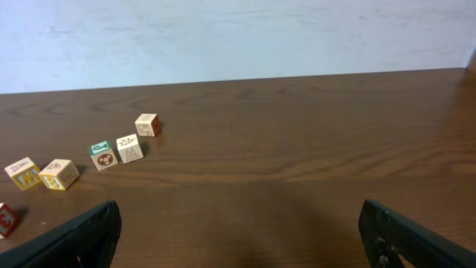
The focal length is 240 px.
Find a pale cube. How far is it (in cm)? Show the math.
Pixel: (130, 147)
Edge pixels: (125, 136), (132, 160)
Span in the image = sqrt((132 - 125)**2 + (160 - 136)**2) = 25 px
True span ~ 3.8 cm
Distance from the camera = focal length * true span / span in the image = 240 * 3.8 / 25 = 36.5 cm
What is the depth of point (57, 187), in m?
0.33
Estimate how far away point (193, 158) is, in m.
0.37
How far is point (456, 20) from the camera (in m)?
0.53
